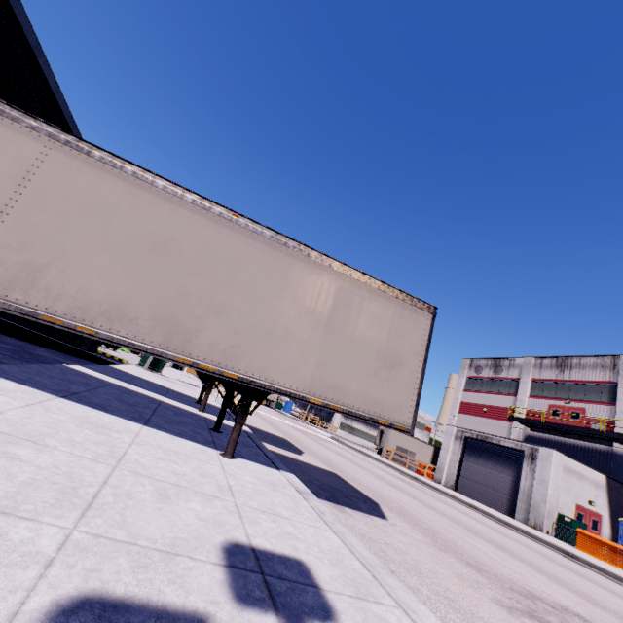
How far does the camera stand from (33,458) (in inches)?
98.3

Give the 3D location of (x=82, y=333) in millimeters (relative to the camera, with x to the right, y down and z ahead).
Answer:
(-3340, 319, 4539)

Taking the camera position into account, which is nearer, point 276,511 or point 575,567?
point 276,511

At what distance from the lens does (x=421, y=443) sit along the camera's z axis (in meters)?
41.9

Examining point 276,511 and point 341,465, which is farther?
point 341,465

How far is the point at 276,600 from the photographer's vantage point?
6.48ft

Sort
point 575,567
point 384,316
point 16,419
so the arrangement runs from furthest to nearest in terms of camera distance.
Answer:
point 575,567
point 384,316
point 16,419

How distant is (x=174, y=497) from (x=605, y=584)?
50.3 feet

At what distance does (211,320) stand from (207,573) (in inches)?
148

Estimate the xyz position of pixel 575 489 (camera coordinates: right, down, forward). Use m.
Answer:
(17.18, 11.55, 20.25)

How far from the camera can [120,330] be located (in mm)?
4730

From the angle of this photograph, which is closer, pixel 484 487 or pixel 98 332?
pixel 98 332

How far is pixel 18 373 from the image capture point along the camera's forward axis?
509 cm

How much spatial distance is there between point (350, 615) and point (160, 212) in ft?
18.4

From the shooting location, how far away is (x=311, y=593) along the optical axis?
2.21 metres

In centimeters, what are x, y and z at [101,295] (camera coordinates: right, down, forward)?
(-317, -24, 471)

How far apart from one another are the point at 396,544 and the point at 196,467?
3.69 metres

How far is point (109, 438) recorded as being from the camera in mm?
3729

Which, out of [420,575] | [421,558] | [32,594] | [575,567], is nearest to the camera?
[32,594]

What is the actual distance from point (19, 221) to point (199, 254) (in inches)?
96.2

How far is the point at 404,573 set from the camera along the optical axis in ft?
13.4

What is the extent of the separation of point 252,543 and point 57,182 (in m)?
5.57

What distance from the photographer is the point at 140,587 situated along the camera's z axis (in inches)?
63.8
